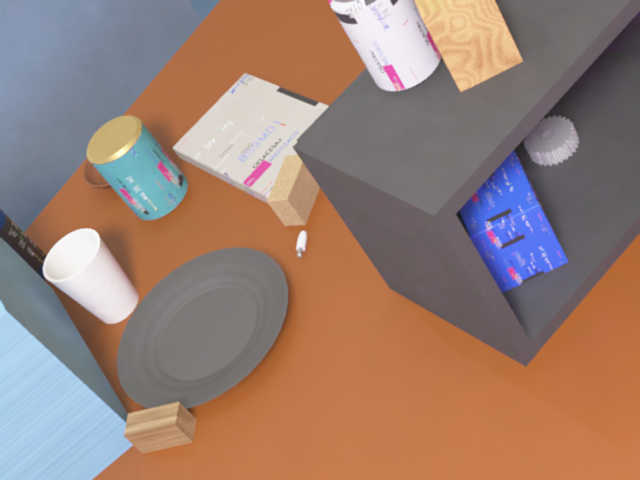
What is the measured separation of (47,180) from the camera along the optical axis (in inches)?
74.77

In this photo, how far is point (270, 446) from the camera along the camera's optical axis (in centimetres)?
109.9

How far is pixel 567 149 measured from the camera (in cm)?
113.1

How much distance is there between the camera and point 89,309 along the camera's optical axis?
4.262 ft

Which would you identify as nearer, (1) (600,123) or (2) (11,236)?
(1) (600,123)

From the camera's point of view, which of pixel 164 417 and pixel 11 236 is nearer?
pixel 164 417

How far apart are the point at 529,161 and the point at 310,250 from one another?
24.7 centimetres

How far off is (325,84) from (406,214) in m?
0.515

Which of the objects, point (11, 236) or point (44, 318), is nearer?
point (44, 318)

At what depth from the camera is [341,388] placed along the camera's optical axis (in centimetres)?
110.5

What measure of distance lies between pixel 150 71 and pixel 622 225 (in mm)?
1126

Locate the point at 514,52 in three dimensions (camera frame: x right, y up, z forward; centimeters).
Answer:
(15.5, 15.0, 94.8)

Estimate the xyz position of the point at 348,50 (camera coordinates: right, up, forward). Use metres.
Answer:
(0.035, 0.230, 1.442)

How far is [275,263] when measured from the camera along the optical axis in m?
1.231

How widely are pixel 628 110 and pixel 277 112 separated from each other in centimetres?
43.2

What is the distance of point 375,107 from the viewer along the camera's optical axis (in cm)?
100.4

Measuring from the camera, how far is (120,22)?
1933 mm
